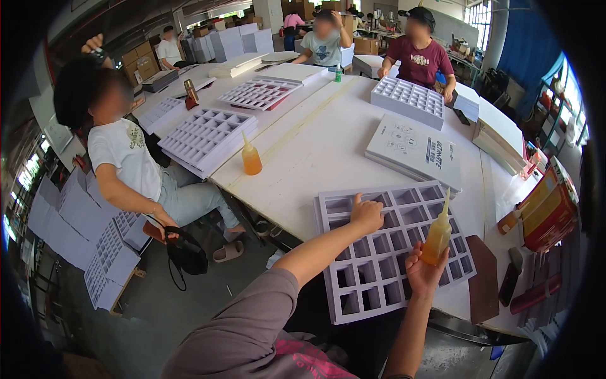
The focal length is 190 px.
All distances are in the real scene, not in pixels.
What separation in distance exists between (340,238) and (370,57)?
7.320 ft

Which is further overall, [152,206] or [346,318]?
[152,206]

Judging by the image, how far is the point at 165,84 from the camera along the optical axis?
1659mm

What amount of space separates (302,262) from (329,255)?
7.2cm

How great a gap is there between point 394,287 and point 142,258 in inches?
66.14

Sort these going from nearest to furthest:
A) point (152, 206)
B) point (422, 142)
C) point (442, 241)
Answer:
1. point (442, 241)
2. point (152, 206)
3. point (422, 142)

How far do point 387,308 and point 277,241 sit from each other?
3.034 feet

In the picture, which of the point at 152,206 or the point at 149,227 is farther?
the point at 149,227

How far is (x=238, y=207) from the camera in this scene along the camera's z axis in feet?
3.06

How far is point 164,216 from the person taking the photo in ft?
1.85

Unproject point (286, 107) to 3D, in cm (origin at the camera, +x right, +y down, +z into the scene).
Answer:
(-6.4, -41.4, 94.2)

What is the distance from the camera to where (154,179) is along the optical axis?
67.7 cm

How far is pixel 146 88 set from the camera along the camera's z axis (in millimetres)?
1652

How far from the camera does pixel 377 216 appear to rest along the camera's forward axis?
46.0cm

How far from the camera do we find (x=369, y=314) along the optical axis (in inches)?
13.49

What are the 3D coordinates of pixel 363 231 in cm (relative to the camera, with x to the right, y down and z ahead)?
(15.1, 10.0, 42.8)

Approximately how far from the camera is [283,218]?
0.57 meters

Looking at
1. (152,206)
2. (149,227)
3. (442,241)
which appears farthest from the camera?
(149,227)

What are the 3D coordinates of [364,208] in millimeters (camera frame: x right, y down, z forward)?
(166, 52, 473)

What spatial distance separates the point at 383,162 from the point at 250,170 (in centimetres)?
48.8

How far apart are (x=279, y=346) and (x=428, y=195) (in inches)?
25.16

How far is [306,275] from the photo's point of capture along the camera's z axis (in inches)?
12.18
